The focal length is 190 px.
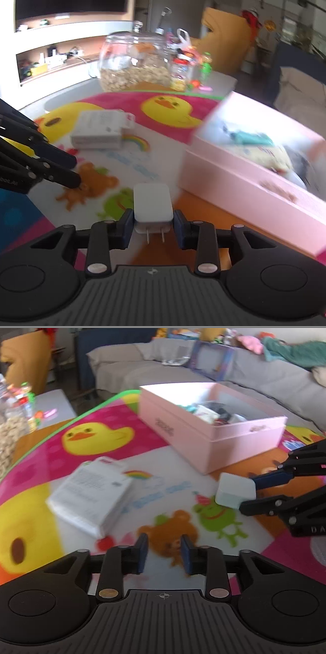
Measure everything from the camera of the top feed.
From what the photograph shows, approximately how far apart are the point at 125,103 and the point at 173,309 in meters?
0.359

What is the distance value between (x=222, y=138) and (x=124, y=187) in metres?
0.178

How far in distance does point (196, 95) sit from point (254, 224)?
1.090 feet

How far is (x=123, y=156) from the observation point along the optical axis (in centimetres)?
23.6

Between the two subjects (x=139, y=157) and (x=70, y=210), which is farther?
(x=139, y=157)

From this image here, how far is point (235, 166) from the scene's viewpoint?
6.23 inches

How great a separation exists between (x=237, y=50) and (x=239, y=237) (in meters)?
2.089

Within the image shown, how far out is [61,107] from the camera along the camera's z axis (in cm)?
33.0

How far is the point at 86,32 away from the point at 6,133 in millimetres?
2285

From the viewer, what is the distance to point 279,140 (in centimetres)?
29.0

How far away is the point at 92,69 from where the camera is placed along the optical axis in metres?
1.983

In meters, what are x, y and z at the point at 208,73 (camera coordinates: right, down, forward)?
(0.317, -0.622, 1.165)

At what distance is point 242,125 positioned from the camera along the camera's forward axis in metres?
0.314

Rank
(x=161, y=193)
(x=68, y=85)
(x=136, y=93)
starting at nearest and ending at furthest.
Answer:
(x=161, y=193)
(x=136, y=93)
(x=68, y=85)

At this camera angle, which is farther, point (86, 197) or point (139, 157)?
point (139, 157)

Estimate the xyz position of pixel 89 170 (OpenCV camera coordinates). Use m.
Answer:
(-0.087, 0.008, 0.211)

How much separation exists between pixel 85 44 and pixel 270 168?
2549 millimetres

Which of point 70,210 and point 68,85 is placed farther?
point 68,85

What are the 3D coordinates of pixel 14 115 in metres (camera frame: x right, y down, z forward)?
(-0.162, -0.054, 0.153)

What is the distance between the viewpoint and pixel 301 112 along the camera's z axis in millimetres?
848

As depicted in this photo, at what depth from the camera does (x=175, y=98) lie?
39.6 cm

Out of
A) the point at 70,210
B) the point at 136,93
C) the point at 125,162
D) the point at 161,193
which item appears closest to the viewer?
the point at 161,193

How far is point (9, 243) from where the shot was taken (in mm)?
122
